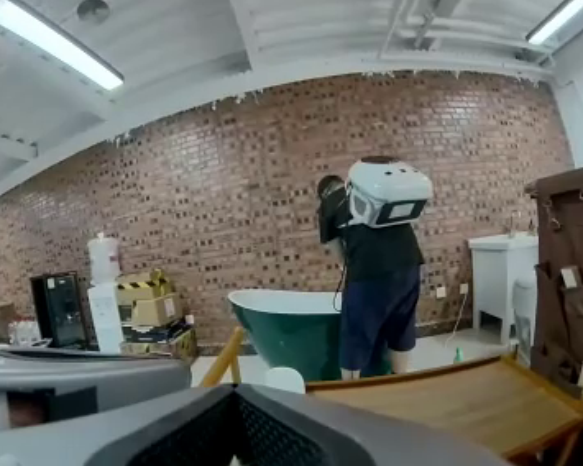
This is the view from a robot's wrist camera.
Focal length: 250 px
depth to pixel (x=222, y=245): 2.14 meters
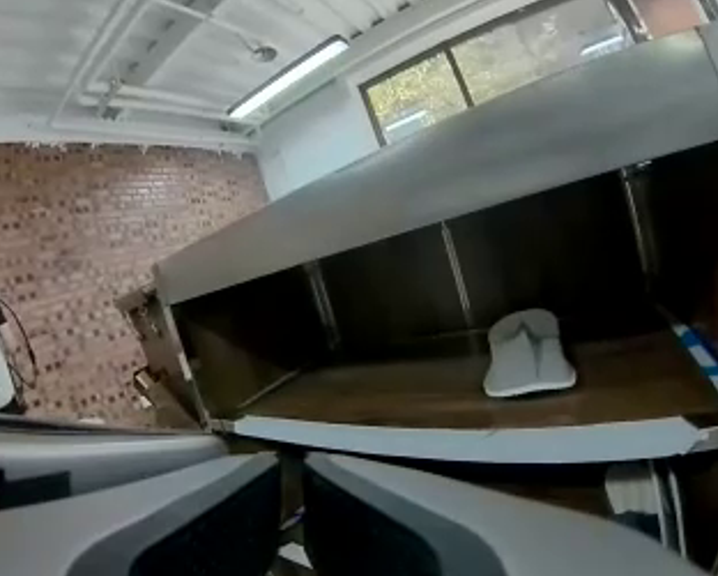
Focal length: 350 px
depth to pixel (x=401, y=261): 0.79 meters
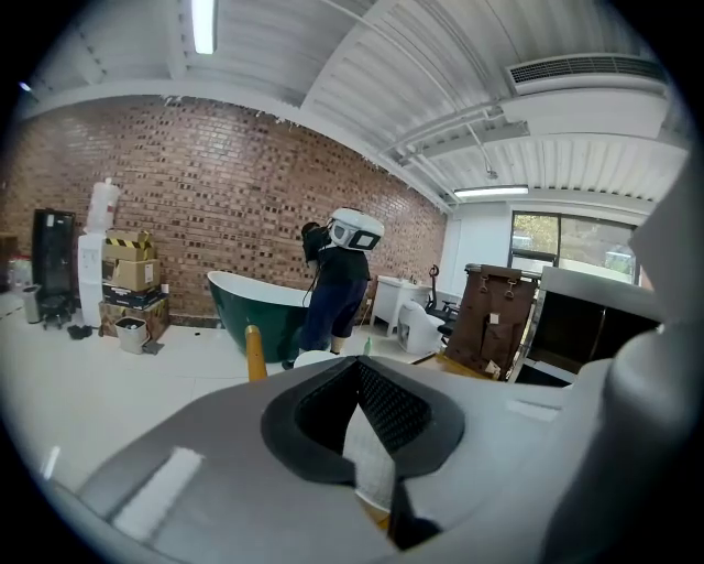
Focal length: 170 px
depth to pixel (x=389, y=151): 2.16 meters
